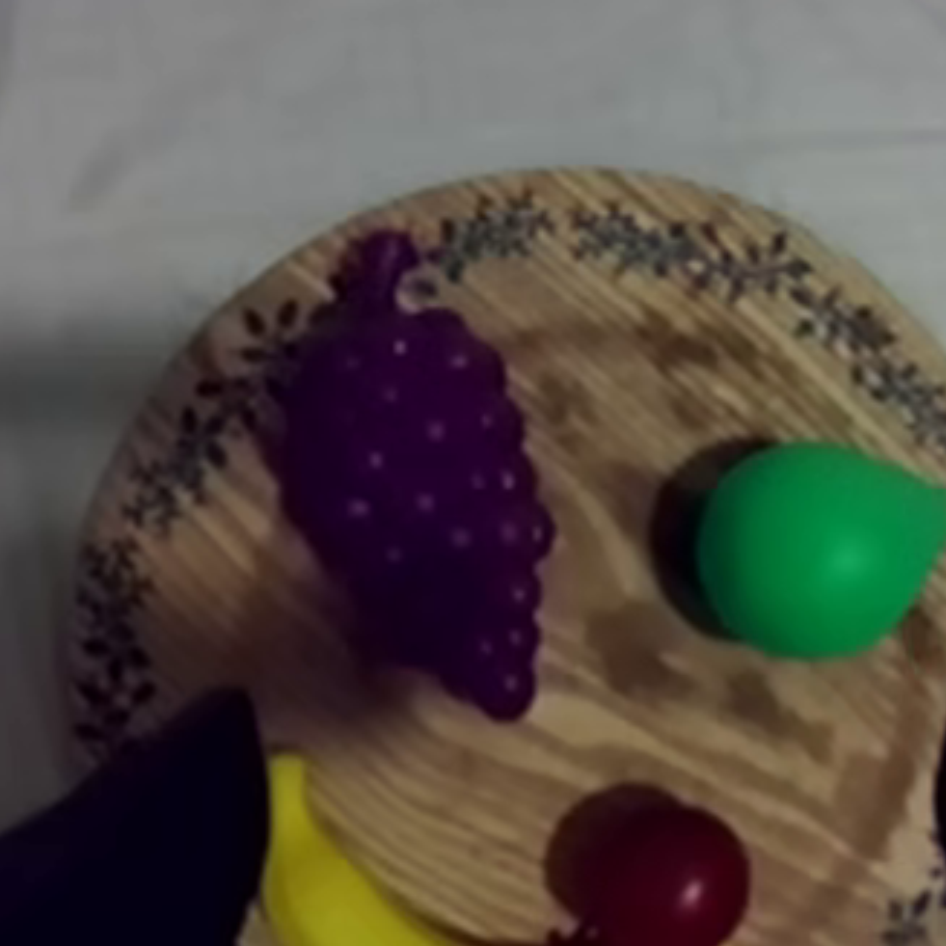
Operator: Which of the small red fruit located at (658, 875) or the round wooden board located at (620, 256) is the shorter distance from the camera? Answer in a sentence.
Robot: Of the round wooden board located at (620, 256) and the small red fruit located at (658, 875), the one nearer the lens is the small red fruit.
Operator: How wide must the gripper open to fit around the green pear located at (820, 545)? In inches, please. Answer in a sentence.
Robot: The true width of the green pear located at (820, 545) is 2.7 inches.
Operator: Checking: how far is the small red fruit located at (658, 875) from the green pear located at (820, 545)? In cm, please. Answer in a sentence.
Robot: The 3D distance between the small red fruit located at (658, 875) and the green pear located at (820, 545) comes to 10.4 centimetres.
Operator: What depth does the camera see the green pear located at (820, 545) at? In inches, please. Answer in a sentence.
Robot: The estimated depth of the green pear located at (820, 545) from the camera is 12.2 inches.
